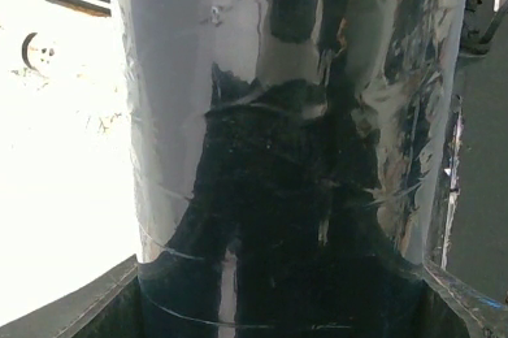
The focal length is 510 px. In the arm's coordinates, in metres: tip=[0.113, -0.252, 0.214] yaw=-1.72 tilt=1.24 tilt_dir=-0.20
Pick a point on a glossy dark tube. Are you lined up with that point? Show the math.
Glossy dark tube: pixel (290, 11)
Spot straight below the gripper: (282, 260)
Gap right in the image ≈ -0.011 m
Gap up in the image ≈ 0.014 m
Image right, in the arm's axes = (cos(yaw), sin(yaw)) = (cos(-1.72), sin(-1.72)) = (-0.149, -0.989)
Image up, in the arm's axes = (-sin(yaw), cos(yaw)) = (0.989, -0.149)
Move = gap right × image right + gap up × image up = -0.011 × (-0.149, -0.989) + 0.014 × (0.989, -0.149) = (0.015, 0.009) m
Goal = tip + move = (0.113, -0.252) + (0.015, 0.009) = (0.128, -0.243) m
Distance to move = √(0.015² + 0.009²) = 0.017 m
Lined up (within 0.02 m)? 0.017 < 0.02, so yes
